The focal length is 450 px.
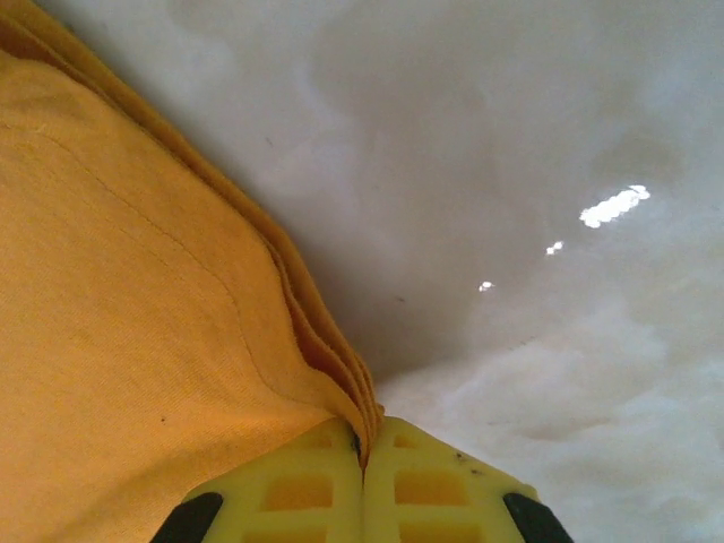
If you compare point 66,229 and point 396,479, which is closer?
point 396,479

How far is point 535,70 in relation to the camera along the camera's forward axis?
0.071 m

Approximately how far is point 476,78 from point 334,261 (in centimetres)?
4.3

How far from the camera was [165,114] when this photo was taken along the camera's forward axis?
8.2 cm

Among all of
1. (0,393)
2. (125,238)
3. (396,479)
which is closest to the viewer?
(396,479)

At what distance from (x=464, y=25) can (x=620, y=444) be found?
0.322 ft

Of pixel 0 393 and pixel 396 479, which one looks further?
pixel 0 393

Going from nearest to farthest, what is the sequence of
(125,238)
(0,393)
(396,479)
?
1. (396,479)
2. (125,238)
3. (0,393)

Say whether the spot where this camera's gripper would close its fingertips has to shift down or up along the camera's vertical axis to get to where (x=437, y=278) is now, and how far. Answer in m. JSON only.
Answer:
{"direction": "up", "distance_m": 0.035}

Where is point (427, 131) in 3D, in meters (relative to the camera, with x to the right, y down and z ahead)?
(0.011, -0.025, 0.077)

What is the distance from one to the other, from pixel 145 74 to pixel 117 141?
13 mm

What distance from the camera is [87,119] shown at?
0.078 metres

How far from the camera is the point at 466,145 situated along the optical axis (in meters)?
0.078

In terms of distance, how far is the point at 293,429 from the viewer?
0.102 metres

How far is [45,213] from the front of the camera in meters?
0.089

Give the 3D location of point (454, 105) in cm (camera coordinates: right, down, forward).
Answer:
(1.6, -2.9, 7.5)

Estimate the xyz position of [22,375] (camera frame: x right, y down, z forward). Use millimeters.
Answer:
(-84, 24, 109)

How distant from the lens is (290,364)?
0.094 meters

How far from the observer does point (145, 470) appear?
11.8cm

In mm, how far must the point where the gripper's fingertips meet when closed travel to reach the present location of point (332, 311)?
29

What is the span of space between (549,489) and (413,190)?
0.089 m

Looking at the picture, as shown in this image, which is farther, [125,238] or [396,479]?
[125,238]

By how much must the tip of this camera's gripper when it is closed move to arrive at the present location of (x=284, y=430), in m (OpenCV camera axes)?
(-0.019, 0.000, 0.009)

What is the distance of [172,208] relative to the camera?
86 millimetres

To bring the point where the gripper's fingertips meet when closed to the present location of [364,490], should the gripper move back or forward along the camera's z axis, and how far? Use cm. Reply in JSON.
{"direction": "back", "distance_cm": 2.9}

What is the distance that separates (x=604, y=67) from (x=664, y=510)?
0.363 ft

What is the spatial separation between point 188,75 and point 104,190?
0.091ft
